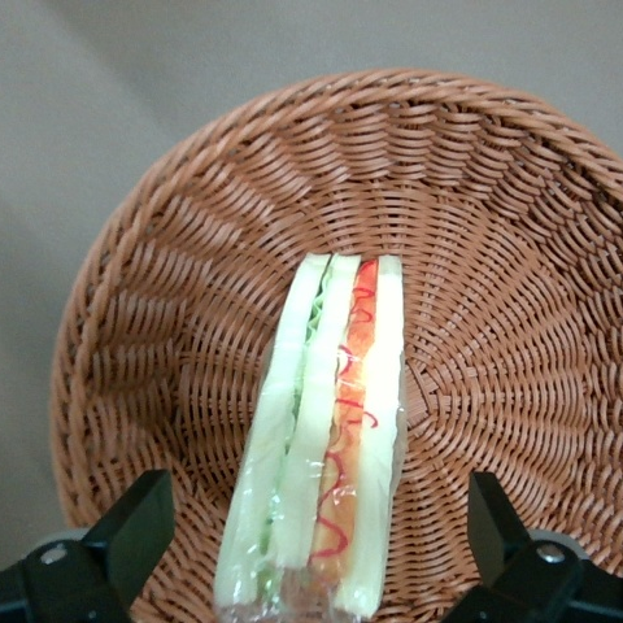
Is the sandwich at (327, 434) displaced by more than 3 cm from the gripper's pointing axis? Answer in JSON. Answer: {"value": false}
For the basket at (554, 271), the stationary target, which direction must the sandwich at (327, 434) be moved horizontally in the image? Answer in JSON. Answer: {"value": "right"}
Relative to the camera, is the basket at (554, 271) closer or farther than the sandwich at (327, 434)? Answer in JSON. Answer: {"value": "farther"}
Assuming the basket at (554, 271) stays put, should the sandwich at (327, 434) be carried down or up in the picture to reach it? Answer in JSON. Answer: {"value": "up"}
